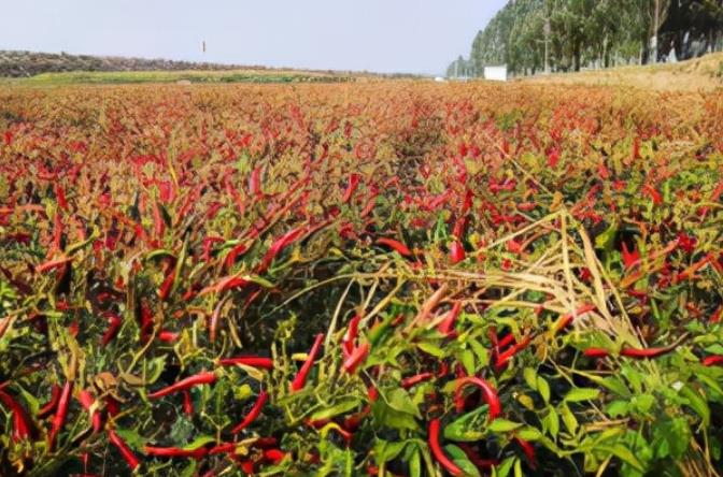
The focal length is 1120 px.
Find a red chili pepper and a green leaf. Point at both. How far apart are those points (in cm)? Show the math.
Red chili pepper: at (60, 414), depth ≈ 175.8 cm
Green leaf: at (336, 409), depth ≈ 178.0 cm
Difference across the image ≈ 43.0 cm
Depth difference = 178.0 - 175.8 = 2.2 cm
Distance = √(difference across the image² + depth difference²) = √(43.0² + 2.2²) = 43.1 cm
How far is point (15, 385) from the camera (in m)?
1.83
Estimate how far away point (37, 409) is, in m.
1.78
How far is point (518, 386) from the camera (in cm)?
190.1
